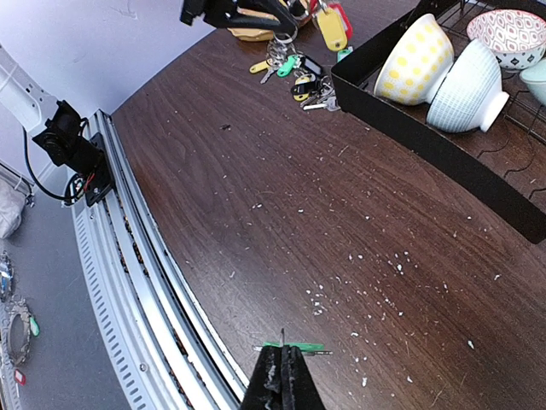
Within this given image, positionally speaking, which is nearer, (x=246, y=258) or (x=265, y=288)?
(x=265, y=288)

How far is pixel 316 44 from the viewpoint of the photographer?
0.44 meters

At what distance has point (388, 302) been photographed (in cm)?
24.4

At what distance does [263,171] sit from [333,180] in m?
0.09

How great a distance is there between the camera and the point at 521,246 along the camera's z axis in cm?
21.7

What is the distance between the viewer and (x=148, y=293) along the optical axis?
0.33 meters

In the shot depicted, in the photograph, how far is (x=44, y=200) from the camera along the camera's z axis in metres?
0.53

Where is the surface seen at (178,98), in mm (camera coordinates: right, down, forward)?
(-184, -194, 499)

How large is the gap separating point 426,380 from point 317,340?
110 millimetres

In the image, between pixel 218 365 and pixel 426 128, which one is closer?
pixel 426 128

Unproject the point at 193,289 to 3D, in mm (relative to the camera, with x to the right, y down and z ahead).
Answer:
(-96, 100, 314)

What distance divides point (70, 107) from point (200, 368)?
0.46 meters

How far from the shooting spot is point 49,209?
0.50 m

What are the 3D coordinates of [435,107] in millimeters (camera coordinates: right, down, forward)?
(149, -90, 235)

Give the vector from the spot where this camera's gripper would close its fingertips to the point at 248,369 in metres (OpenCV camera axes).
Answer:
(-0.030, 0.111, 0.163)

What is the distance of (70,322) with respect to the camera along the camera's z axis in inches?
13.70

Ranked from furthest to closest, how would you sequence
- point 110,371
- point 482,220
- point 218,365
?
1. point 110,371
2. point 218,365
3. point 482,220

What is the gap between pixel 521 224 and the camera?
8.11 inches

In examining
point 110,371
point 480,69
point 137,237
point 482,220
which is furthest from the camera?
point 137,237

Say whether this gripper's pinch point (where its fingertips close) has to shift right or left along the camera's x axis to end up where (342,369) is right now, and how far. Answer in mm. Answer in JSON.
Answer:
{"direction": "right", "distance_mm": 58}

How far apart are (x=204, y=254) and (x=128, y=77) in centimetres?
54.3

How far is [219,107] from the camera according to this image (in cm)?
44.3

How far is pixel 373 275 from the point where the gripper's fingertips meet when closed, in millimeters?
192

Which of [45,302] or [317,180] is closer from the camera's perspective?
[317,180]

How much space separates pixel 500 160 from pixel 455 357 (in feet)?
0.70

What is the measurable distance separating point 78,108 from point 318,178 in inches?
24.86

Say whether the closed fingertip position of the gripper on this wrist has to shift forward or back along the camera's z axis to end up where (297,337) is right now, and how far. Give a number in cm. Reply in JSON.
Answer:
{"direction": "forward", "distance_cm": 16.5}
